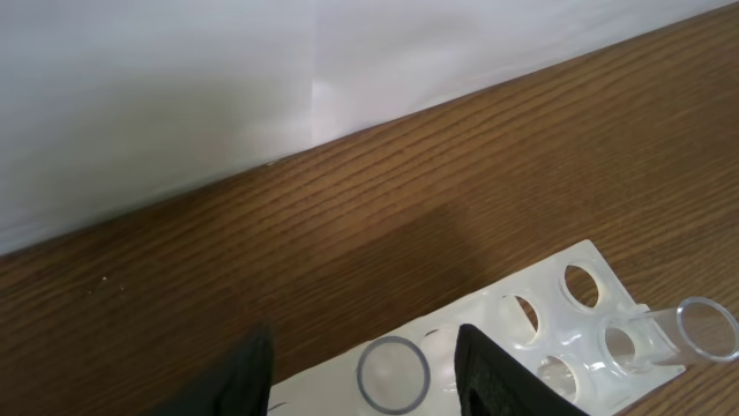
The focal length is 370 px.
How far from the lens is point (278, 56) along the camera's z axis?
0.622 ft

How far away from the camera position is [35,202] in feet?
0.654

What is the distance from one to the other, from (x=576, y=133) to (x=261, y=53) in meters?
0.252

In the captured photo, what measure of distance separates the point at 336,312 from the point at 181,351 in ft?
0.286

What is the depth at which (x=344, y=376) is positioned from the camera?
0.397ft

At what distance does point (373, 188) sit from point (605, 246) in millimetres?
165

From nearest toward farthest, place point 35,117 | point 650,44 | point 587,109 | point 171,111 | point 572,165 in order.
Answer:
point 35,117
point 171,111
point 572,165
point 587,109
point 650,44

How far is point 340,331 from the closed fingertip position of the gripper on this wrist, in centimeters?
12.4

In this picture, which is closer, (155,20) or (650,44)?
(155,20)

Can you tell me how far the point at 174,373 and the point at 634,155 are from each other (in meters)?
0.357

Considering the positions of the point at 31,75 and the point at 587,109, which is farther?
the point at 587,109

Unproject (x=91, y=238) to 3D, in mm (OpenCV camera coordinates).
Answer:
(-165, 18, 226)

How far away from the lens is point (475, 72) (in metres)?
0.286

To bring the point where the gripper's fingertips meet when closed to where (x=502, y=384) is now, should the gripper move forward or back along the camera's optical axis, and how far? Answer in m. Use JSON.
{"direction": "back", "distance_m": 0.028}

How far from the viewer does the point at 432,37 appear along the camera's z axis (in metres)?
0.231

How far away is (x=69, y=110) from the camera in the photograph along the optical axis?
0.163 metres

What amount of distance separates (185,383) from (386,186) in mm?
167

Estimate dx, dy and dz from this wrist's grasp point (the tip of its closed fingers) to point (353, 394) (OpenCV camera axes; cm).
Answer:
(-0.3, 2.4, 2.2)

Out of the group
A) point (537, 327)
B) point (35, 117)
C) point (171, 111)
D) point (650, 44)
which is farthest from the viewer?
point (650, 44)

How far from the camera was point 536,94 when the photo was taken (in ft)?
1.034

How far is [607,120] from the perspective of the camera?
30.9 centimetres

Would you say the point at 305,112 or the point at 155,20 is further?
the point at 305,112

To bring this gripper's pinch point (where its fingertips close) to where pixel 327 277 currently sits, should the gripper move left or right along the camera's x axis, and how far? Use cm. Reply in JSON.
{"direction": "left", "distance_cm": 2.2}

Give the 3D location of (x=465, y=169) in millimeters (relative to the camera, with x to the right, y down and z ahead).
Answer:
(76, -29, 275)

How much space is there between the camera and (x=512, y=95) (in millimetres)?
312

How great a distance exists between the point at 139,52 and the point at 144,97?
0.025 m

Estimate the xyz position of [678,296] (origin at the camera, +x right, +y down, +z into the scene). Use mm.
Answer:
(209, 58, 245)
